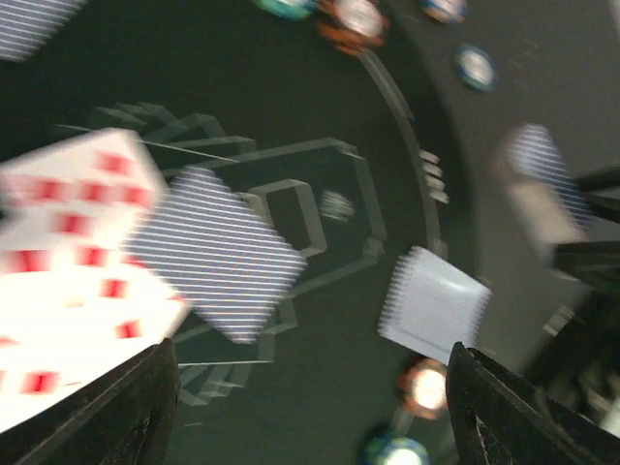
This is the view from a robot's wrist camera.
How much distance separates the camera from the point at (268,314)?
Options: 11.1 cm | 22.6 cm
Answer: 22.6 cm
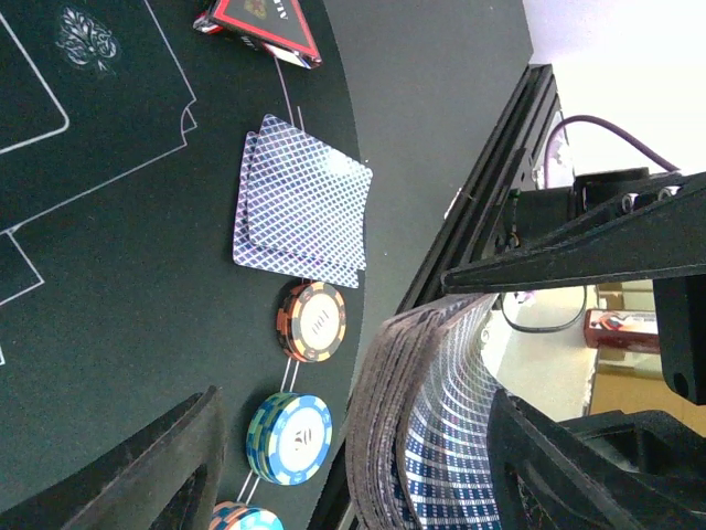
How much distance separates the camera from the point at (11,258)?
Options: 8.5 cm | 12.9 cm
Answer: 12.9 cm
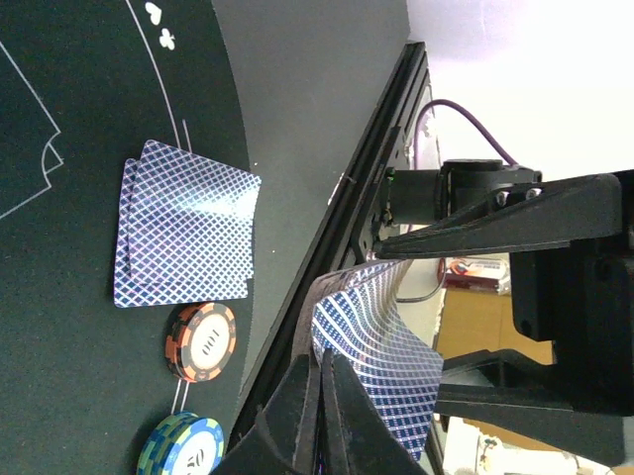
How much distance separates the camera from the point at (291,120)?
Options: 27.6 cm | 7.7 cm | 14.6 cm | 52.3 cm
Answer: 27.6 cm
